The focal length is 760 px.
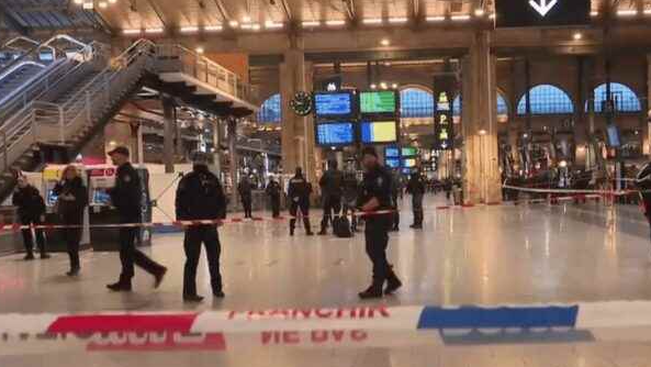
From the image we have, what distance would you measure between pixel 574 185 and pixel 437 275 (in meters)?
24.5

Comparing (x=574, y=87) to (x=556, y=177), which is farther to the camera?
(x=574, y=87)

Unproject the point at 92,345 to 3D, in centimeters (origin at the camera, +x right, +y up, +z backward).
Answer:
(-141, -98, -464)

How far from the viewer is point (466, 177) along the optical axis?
37.0 metres

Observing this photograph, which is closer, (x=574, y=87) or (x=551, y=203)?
(x=551, y=203)

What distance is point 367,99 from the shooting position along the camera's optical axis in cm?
2202

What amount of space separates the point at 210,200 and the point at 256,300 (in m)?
1.12

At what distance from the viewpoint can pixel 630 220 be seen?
17619 mm

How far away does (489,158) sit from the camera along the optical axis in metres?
36.5

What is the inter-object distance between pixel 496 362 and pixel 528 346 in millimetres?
361

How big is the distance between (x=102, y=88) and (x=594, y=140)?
90.9 ft

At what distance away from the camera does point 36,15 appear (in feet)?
131

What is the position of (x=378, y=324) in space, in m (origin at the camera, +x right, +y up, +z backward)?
(0.27, -0.73, -3.96)

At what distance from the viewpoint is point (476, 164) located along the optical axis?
3663 centimetres

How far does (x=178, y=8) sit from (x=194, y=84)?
10.3 metres

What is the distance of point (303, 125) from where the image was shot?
36.6m

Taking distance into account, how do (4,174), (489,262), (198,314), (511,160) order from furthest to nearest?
(511,160)
(4,174)
(489,262)
(198,314)

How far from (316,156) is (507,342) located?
32.0 meters

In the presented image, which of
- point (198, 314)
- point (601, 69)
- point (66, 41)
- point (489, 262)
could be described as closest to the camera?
point (198, 314)

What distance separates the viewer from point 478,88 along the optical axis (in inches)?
1433

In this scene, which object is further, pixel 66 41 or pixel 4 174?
pixel 66 41

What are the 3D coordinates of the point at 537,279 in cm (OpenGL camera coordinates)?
(242, -110, -874)

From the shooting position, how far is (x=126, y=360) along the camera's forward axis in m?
5.29
